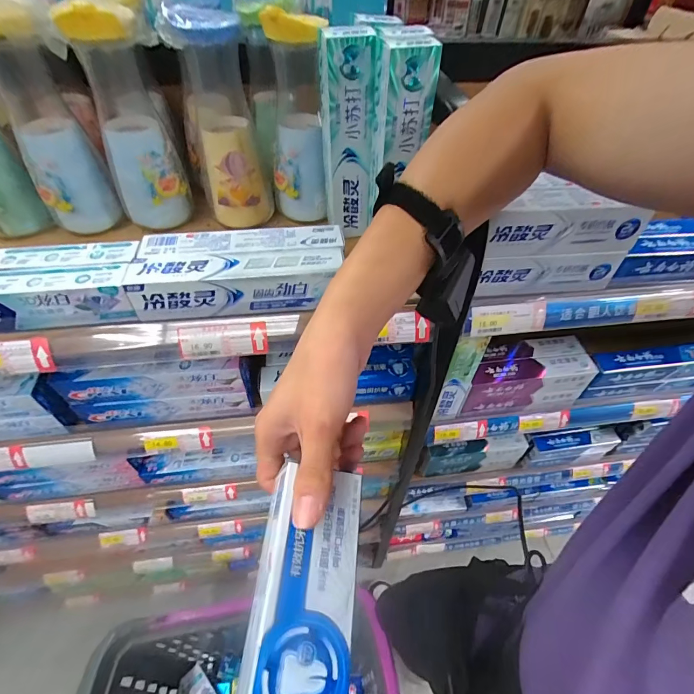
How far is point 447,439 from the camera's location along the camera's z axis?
67.7 centimetres

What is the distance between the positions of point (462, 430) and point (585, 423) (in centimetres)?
25.2

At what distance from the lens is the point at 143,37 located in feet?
1.439

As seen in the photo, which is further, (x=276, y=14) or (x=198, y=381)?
(x=198, y=381)

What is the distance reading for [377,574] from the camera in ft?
4.213

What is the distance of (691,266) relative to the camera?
1.550 feet

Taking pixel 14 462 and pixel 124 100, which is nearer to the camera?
pixel 124 100

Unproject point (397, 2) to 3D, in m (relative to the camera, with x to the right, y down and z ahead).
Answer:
(0.286, -1.926, 2.164)

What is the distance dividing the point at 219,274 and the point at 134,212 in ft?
0.756

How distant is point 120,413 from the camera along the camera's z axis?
551mm

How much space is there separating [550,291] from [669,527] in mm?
311

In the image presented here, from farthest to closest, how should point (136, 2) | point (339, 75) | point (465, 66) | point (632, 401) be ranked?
point (632, 401), point (465, 66), point (136, 2), point (339, 75)

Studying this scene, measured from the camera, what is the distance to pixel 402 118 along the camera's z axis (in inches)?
15.63

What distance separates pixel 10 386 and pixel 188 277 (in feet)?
0.992

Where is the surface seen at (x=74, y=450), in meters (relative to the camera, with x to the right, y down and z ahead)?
(-0.386, 0.146, 0.561)

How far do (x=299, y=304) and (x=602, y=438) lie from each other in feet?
2.605

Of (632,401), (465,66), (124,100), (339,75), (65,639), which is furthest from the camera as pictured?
(65,639)

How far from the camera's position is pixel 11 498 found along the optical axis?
0.673 metres

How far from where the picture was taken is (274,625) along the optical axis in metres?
0.209

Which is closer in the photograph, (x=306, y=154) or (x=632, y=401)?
(x=306, y=154)

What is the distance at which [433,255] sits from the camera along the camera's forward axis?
290mm

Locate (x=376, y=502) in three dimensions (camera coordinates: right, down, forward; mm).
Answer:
(70, 363, 914)

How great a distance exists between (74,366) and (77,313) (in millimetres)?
62
